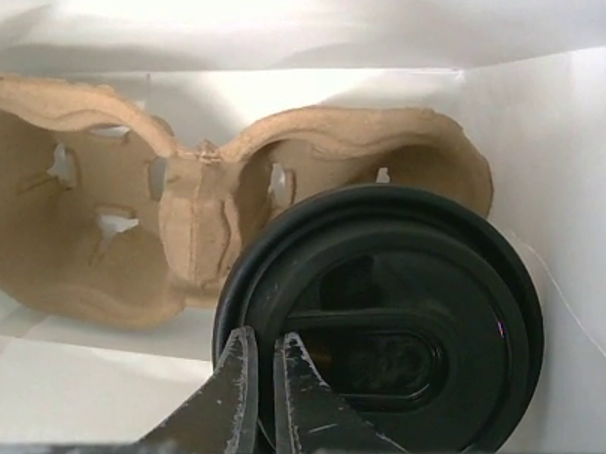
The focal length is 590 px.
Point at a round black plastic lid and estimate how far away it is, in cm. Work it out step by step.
Pixel: (408, 298)
Edge pixels: (215, 332), (540, 310)
Size in pixels = sqrt((540 - 215)^2 + (332 - 310)^2) = 326 px
True size ≈ 8.7 cm
Depth = focal length * true size / size in pixels = 590 * 8.7 / 326 = 15.7 cm
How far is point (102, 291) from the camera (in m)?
0.26
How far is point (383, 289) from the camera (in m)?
0.15
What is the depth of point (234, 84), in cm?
26.1
